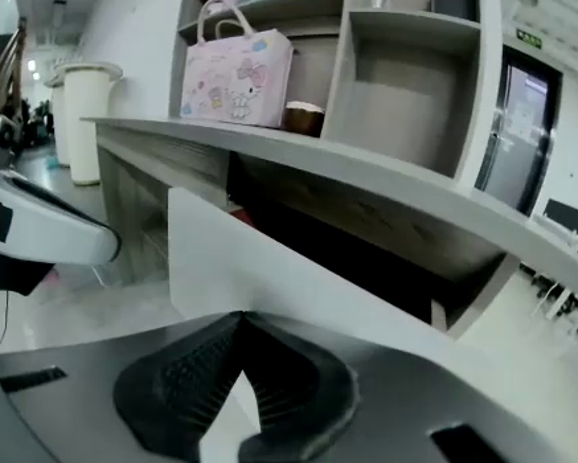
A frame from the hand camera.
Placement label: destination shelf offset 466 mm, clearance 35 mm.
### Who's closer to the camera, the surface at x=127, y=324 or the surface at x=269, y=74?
surface at x=269, y=74

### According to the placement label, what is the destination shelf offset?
The destination shelf offset is 466 mm.

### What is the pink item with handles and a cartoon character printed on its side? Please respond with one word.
Bag

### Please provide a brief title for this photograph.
Gripper Before an Open Drawer

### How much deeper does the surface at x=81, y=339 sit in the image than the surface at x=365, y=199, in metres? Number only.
0.312

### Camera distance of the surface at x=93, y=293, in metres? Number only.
0.603

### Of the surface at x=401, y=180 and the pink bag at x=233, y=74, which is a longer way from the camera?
pink bag at x=233, y=74

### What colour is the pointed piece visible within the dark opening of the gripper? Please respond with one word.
White

